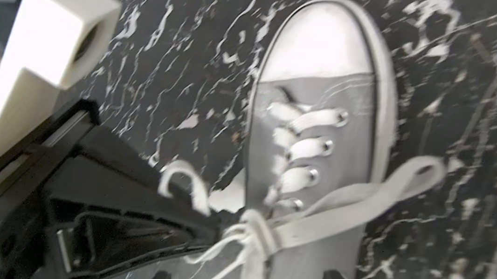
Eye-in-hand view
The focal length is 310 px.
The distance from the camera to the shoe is 0.168 m.
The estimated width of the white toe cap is 0.056 m.
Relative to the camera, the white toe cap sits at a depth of 0.181 m.
